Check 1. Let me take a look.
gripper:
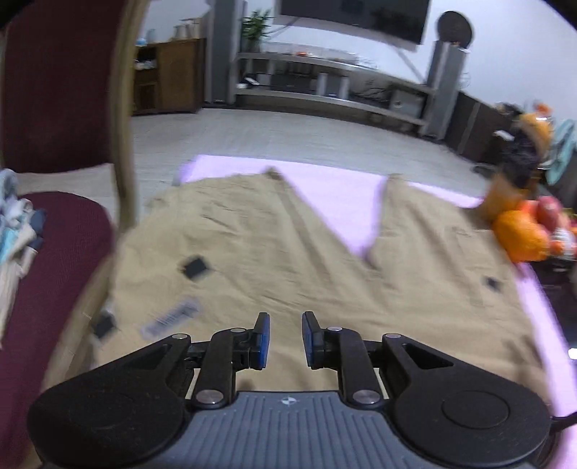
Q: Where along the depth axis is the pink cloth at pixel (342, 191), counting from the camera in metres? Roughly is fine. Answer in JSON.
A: {"value_m": 0.46}
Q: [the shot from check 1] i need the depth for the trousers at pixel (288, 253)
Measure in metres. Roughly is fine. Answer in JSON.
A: {"value_m": 0.31}
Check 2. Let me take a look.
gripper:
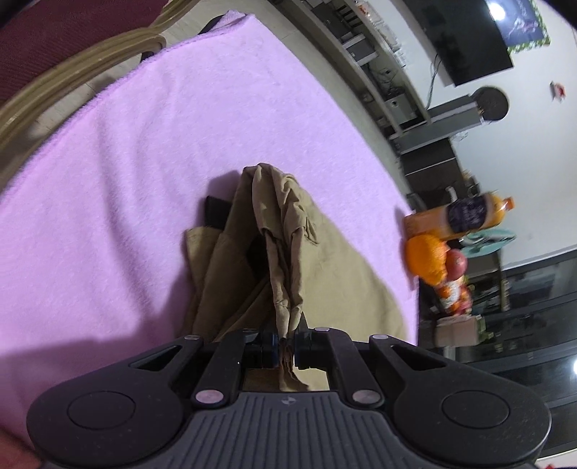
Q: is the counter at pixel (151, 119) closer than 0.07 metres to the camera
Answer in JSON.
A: {"value": false}
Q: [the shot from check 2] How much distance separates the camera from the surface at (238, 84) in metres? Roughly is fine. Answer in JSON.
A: {"value_m": 0.27}
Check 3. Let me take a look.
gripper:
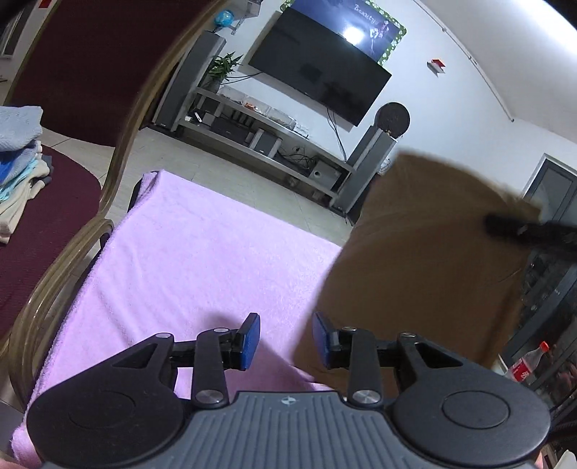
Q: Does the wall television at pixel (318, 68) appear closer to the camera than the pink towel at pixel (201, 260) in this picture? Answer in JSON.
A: {"value": false}
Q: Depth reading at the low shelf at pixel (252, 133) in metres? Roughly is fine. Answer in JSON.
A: {"value_m": 2.13}
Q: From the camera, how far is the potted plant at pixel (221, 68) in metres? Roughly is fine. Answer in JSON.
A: {"value_m": 1.81}
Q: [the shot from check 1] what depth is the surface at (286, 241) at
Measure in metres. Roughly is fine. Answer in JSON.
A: {"value_m": 0.33}
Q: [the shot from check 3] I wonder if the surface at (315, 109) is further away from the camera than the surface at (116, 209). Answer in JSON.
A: {"value": true}
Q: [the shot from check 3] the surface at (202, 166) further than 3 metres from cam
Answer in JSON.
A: {"value": false}
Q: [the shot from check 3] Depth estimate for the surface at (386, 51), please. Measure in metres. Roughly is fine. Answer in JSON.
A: {"value_m": 1.93}
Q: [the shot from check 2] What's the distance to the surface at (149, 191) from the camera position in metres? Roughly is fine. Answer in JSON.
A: {"value_m": 0.17}
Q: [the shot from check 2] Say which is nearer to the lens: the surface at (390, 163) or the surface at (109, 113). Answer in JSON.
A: {"value": "surface at (109, 113)"}
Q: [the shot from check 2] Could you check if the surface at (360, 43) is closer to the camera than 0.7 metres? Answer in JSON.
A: {"value": false}
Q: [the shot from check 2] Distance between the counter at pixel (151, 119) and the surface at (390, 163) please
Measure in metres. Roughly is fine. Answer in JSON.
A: {"value_m": 2.21}
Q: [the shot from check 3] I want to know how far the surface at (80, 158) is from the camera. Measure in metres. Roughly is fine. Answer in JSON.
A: {"value_m": 1.02}
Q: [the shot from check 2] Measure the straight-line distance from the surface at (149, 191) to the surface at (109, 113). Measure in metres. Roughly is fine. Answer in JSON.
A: {"value_m": 0.07}
